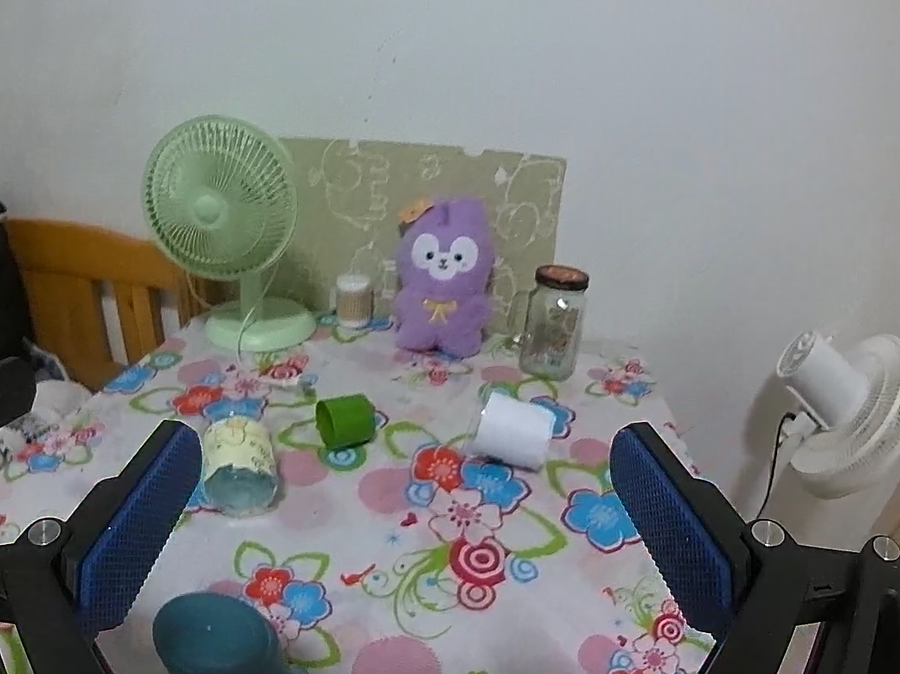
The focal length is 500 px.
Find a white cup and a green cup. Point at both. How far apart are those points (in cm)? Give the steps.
White cup: at (514, 430), depth ≈ 44.1 cm
Green cup: at (344, 420), depth ≈ 46.8 cm
Difference in the image plane ≈ 16.1 cm
Depth difference = 46.8 − 44.1 = 2.7 cm
Straight-line distance = √(difference in the image plane² + depth difference²) = √(16.1² + 2.7²) = 16.3 cm
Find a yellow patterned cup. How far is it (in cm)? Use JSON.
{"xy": [241, 466], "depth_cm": 36.2}
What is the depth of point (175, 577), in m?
0.30
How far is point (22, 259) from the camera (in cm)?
86.9
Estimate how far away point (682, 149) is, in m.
0.65
